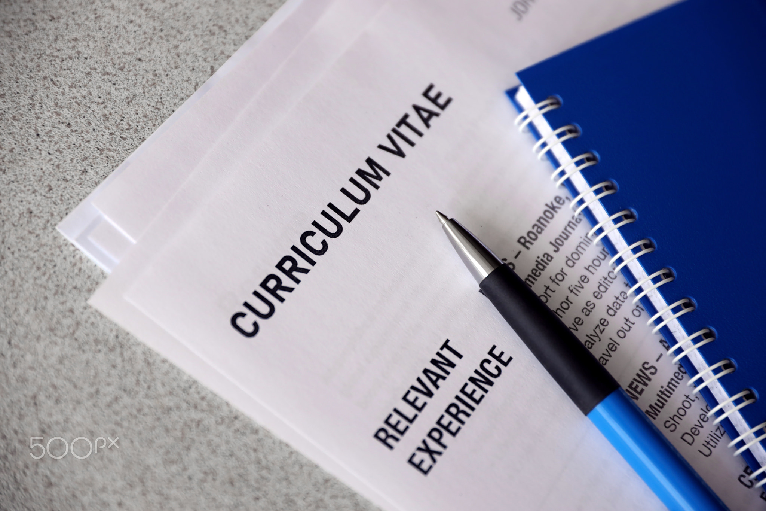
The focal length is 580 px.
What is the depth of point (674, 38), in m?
0.169
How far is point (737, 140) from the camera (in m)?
0.162
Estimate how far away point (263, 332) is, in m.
0.137
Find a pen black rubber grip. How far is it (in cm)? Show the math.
Pixel: (549, 339)
Edge pixels: (489, 273), (601, 399)
Size in pixels = sqrt((601 - 489)**2 + (399 - 273)**2) = 169 px
Actual size ~ 4.0 cm
Depth = focal length * actual size / size in pixels = 580 * 4.0 / 169 = 13.7 cm
